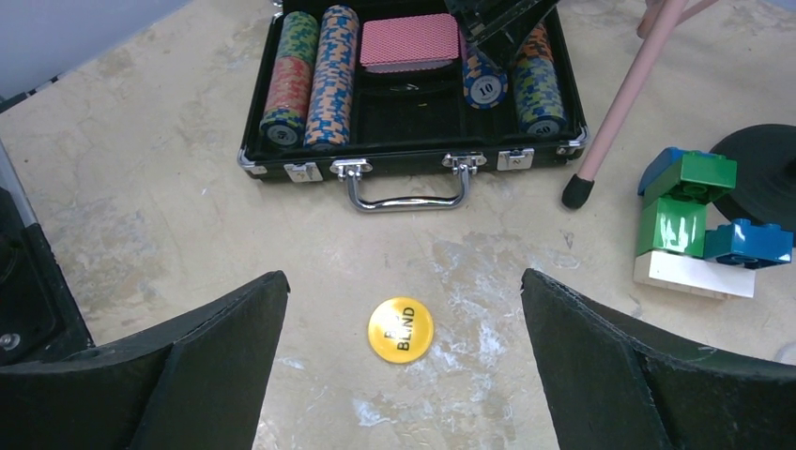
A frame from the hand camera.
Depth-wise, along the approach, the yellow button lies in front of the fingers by 7.8 centimetres.
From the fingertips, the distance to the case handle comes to 21.5 centimetres.
